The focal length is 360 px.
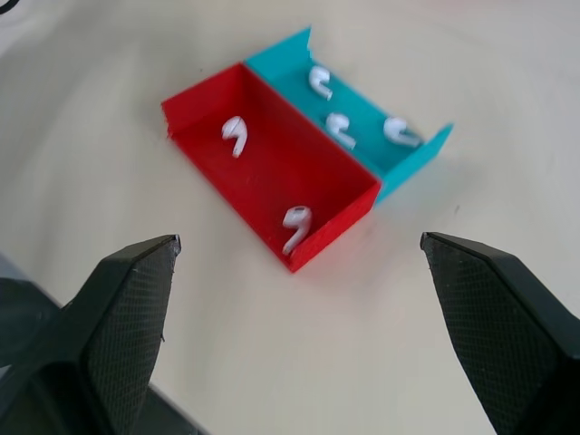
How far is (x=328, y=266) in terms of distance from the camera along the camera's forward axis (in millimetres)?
238

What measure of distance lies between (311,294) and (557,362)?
0.178 meters

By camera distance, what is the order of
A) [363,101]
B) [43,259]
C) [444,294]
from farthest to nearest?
[363,101] → [43,259] → [444,294]

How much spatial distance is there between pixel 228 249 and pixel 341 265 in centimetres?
7.8

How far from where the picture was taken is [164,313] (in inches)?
3.64

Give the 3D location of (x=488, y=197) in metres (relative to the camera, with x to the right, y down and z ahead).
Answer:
(0.151, -0.015, 0.262)

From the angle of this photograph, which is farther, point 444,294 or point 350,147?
point 350,147

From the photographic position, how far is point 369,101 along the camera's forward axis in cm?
30.3

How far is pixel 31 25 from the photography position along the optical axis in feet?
1.147

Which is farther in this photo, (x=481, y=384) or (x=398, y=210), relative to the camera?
(x=398, y=210)

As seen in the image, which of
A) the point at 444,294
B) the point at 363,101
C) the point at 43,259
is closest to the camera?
the point at 444,294

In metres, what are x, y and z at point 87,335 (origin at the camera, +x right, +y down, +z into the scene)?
(-0.031, 0.019, 0.057)

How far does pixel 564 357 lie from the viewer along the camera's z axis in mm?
55

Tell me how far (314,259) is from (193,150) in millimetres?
127

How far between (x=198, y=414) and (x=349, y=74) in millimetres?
290

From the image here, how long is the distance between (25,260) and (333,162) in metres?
0.222

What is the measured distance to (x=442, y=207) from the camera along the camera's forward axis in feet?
0.850

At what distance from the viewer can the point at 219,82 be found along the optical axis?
11.14 inches

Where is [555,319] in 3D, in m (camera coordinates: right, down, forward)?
(0.046, 0.018, 0.060)

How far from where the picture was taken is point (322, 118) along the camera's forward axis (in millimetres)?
290

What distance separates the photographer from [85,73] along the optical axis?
0.316 m
